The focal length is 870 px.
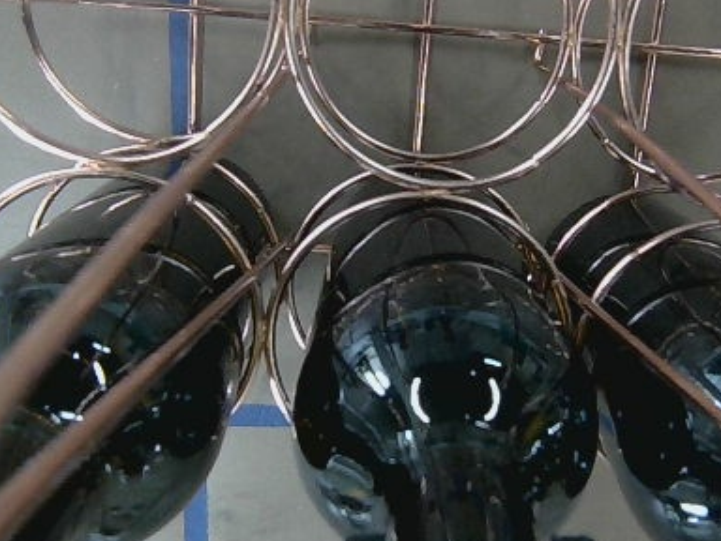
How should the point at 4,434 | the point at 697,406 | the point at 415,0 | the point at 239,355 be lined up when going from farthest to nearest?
the point at 415,0 > the point at 239,355 > the point at 697,406 > the point at 4,434

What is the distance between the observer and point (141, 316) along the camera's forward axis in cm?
19.8

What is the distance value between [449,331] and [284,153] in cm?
17.3

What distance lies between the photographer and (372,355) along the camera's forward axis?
19.0cm

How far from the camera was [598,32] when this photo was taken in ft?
1.060

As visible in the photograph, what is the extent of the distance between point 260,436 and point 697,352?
8.50 inches

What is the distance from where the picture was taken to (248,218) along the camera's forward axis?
330 millimetres

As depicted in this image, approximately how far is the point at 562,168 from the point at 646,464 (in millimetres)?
155

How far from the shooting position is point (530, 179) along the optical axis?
339mm

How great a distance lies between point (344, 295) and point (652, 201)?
0.488 ft

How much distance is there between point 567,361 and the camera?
19.1 centimetres

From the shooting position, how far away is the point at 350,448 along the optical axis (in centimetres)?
19.0

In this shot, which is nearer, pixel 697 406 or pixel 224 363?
pixel 697 406

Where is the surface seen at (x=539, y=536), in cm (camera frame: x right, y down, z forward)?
(3.7, 5.4, 17.6)

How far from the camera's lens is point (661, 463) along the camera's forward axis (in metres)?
0.206

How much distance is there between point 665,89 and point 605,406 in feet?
0.497

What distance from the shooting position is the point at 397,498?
0.171 metres

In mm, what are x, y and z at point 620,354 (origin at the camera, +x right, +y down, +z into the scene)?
(71, 23, 232)

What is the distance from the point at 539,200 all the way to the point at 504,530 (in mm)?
216

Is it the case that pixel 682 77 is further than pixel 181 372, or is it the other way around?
pixel 682 77

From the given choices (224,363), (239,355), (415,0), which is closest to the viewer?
(224,363)

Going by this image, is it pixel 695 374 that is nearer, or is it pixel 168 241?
pixel 695 374

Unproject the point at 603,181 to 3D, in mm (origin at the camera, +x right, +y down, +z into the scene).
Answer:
(96, -35, 339)
